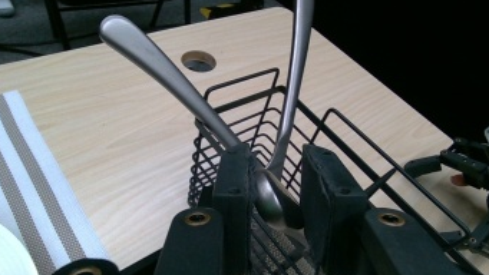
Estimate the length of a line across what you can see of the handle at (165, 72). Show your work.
Actual size ≈ 9.4 cm
Edges: (103, 19), (231, 130)
Size in the image = √((231 − 103)² + (130 − 19)²) = 169 px
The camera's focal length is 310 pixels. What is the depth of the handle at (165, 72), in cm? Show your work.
Depth = focal length × actual size ÷ size in the image = 310 × 9.4 ÷ 169 = 17.2 cm
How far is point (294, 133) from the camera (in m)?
0.390
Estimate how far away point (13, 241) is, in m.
0.221
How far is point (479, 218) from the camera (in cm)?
37.1
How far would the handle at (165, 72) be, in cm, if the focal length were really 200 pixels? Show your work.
Depth = focal length × actual size ÷ size in the image = 200 × 9.4 ÷ 169 = 11.1 cm
